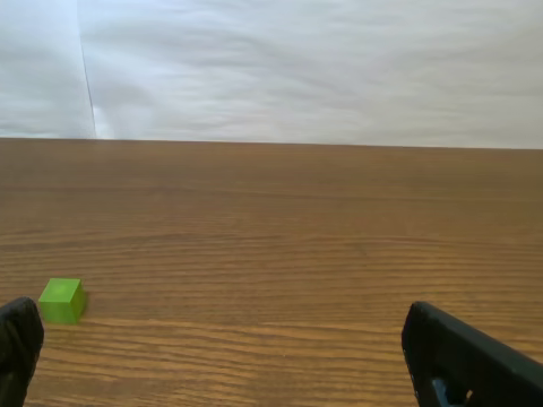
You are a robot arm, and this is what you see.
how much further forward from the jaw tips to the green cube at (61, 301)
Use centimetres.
Around 15.4cm to go.
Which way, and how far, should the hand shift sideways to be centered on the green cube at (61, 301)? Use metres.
I'd say 0.133m to the left.
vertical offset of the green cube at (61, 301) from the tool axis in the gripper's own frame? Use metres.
It's 0.137m down in the gripper's frame.
